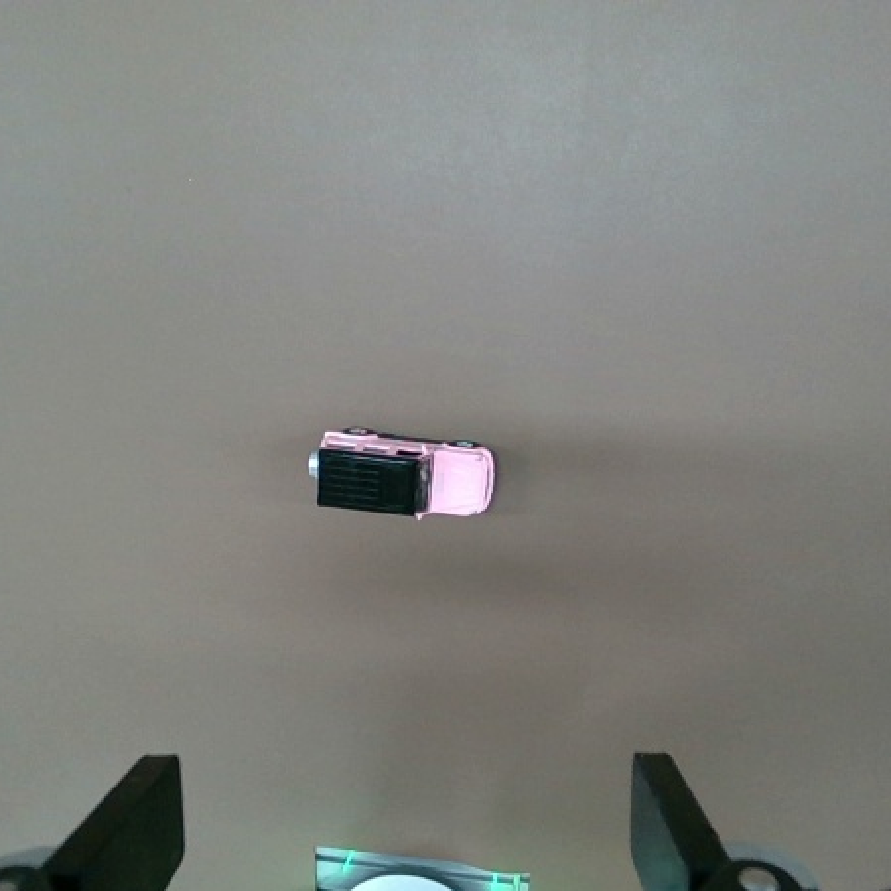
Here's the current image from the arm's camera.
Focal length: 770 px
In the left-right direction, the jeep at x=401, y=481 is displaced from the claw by 2.9 centimetres left.
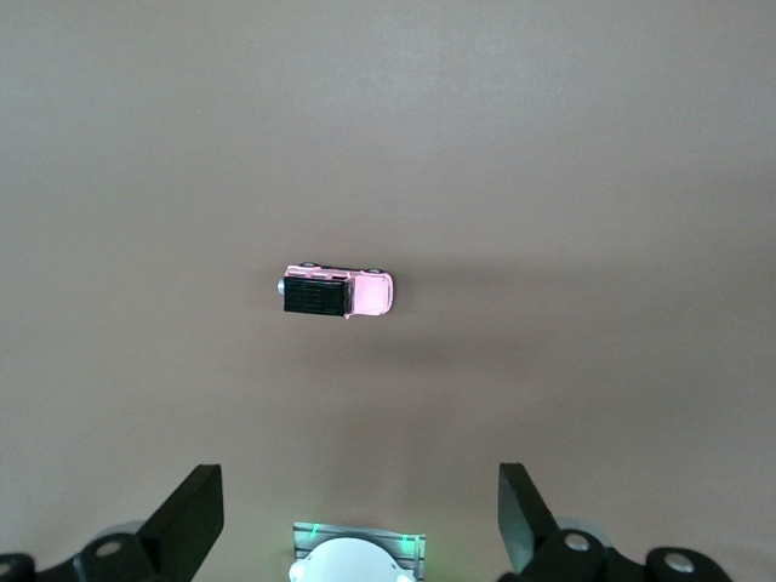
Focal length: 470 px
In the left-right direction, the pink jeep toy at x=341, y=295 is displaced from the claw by 4.7 centimetres left.
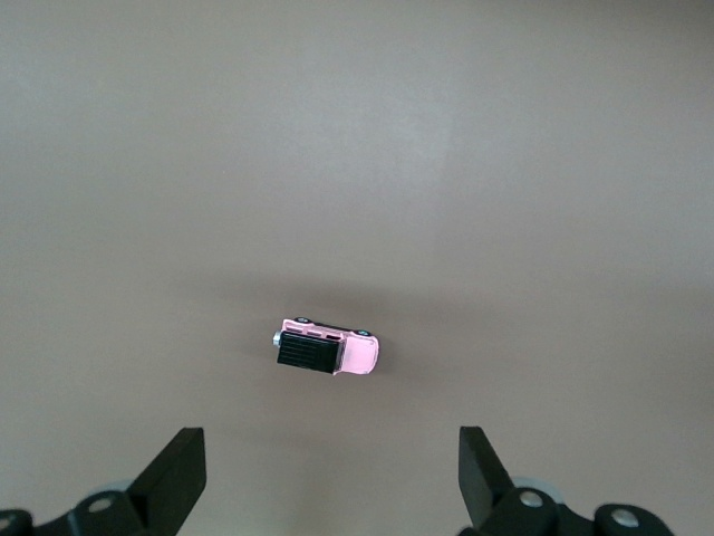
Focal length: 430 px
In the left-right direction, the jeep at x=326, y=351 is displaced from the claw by 3.2 centimetres left.
